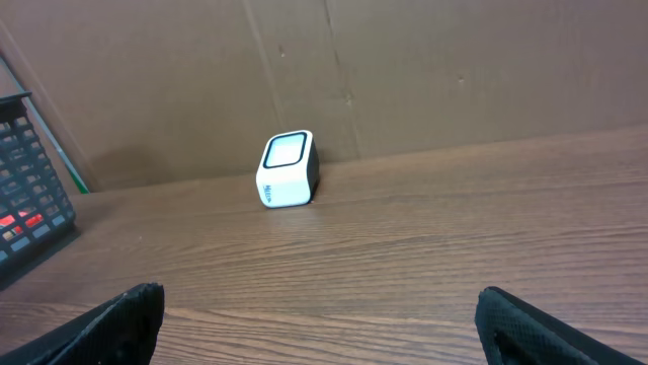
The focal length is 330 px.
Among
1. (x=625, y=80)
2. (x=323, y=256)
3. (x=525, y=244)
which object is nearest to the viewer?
(x=525, y=244)

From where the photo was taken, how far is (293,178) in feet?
1.703

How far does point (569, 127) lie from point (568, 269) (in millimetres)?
320

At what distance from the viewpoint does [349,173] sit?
60.4cm

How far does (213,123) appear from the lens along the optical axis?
71.3cm

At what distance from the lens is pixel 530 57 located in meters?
0.488

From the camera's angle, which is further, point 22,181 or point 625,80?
point 22,181

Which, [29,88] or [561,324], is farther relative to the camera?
[29,88]

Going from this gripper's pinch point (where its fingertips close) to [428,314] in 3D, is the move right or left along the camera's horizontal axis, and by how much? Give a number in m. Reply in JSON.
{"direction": "right", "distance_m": 0.097}

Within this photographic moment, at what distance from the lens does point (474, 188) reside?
0.456 metres

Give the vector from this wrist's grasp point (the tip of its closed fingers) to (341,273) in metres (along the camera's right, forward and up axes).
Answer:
(0.023, 0.278, -0.070)

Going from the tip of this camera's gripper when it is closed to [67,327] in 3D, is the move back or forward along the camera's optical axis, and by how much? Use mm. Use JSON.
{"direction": "back", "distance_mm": 29}

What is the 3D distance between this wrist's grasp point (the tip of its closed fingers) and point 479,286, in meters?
0.269

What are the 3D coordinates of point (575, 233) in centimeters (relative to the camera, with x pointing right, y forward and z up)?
(26.2, 33.5, -5.4)

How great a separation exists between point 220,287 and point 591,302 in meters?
0.375

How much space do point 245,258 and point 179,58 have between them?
1.487 ft

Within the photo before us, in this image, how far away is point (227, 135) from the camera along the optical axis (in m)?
0.717

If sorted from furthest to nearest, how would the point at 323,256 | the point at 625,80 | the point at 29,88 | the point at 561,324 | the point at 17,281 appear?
the point at 29,88 → the point at 17,281 → the point at 625,80 → the point at 323,256 → the point at 561,324

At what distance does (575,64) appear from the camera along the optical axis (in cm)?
47.6

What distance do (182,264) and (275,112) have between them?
334 millimetres

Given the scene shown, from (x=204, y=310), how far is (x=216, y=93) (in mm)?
452

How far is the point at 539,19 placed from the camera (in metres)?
0.464

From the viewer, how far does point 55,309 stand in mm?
452

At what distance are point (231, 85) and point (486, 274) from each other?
0.557m

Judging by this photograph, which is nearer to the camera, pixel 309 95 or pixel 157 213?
pixel 309 95

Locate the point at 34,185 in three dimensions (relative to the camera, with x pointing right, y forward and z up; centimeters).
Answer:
(-51.0, 57.9, -0.7)

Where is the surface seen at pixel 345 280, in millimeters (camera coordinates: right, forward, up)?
(27, 362, -109)
